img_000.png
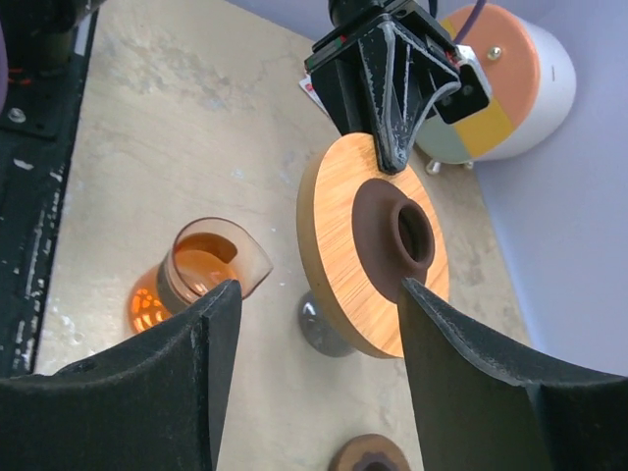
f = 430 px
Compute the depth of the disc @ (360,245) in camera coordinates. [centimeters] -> 20.1 centimetres
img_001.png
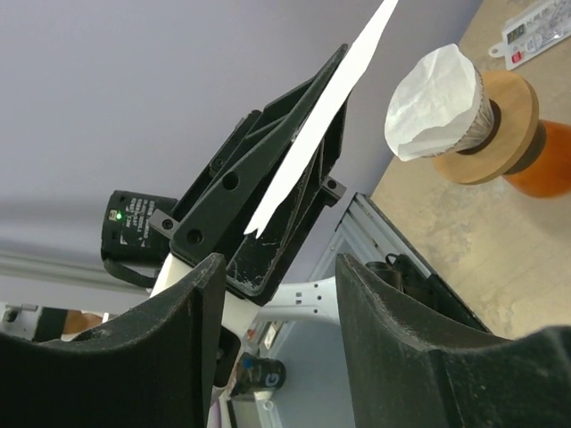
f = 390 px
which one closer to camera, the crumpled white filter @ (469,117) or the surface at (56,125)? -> The crumpled white filter @ (469,117)
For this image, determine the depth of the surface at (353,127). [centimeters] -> 71.7 centimetres
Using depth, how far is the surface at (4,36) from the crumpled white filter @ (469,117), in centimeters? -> 57.2 centimetres
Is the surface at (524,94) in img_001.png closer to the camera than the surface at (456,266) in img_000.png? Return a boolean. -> True
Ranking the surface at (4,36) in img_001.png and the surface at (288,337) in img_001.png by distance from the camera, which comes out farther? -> The surface at (288,337) in img_001.png
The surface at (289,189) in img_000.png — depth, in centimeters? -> 57.4 centimetres
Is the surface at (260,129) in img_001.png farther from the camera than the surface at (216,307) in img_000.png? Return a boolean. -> True
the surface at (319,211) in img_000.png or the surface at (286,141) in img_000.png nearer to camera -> The surface at (319,211) in img_000.png
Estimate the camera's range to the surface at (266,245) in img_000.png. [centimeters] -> 51.3 centimetres
